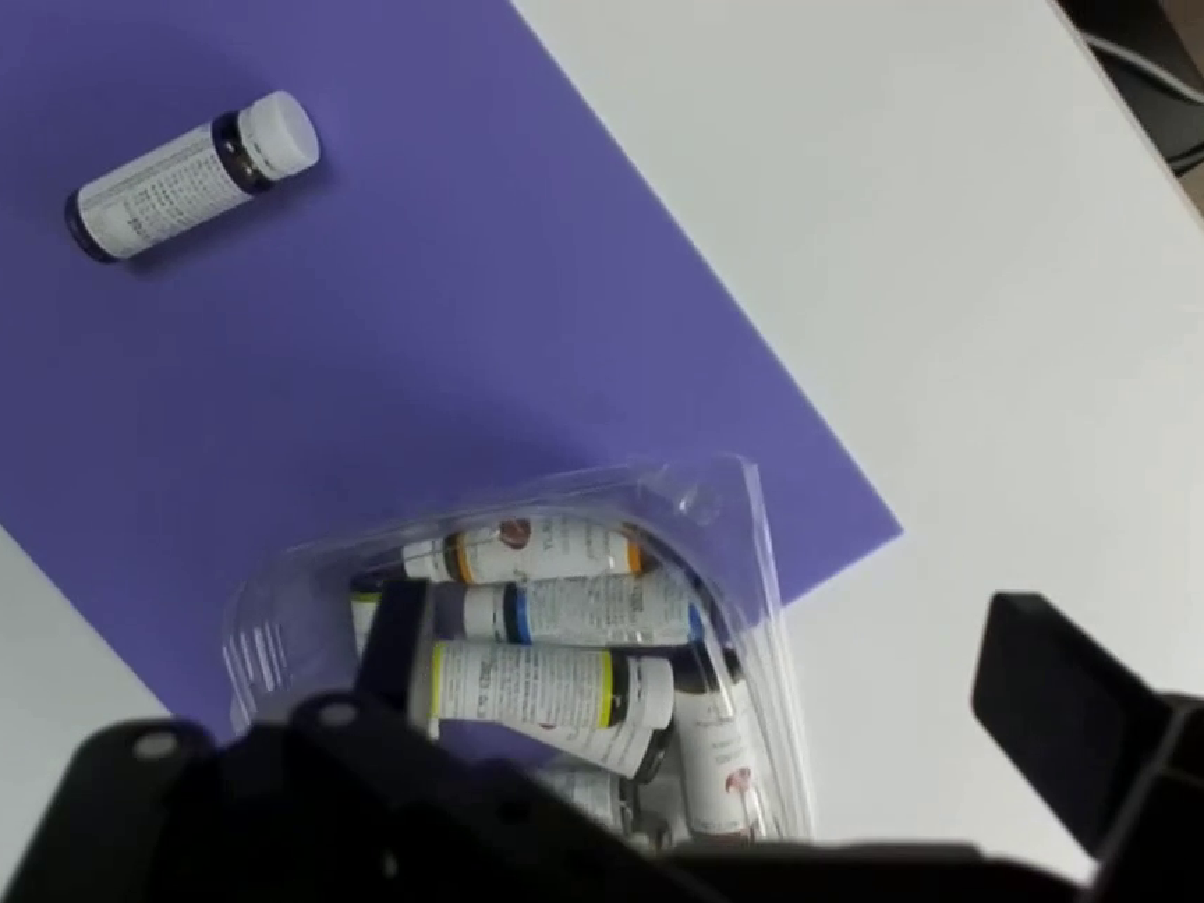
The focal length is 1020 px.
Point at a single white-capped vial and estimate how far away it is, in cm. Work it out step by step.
Position in the image: (174, 187)
Edge pixels: (75, 238), (311, 120)
Size in pixels = √((311 - 75)² + (238 - 120)²) = 264 px
Real size ≈ 8.1 cm
Distance from the camera = focal length × real size / size in pixels = 1020 × 8.1 / 264 = 31.3 cm
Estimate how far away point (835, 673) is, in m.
0.334
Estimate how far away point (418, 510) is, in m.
0.345
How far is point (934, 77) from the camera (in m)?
0.272
